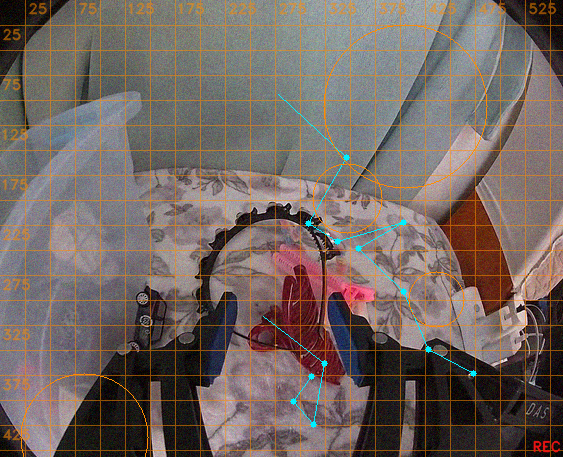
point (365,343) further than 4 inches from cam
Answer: no
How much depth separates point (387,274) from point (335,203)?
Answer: 1.8 inches
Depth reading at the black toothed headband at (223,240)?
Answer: 8.4 inches
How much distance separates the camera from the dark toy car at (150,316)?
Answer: 5.8 inches
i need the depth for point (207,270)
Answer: 8.0 inches
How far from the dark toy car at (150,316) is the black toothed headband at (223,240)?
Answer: 4.1 inches
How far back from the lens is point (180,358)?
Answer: 2.5 inches
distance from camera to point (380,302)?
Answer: 8.9 inches
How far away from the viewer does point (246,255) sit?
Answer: 9.3 inches
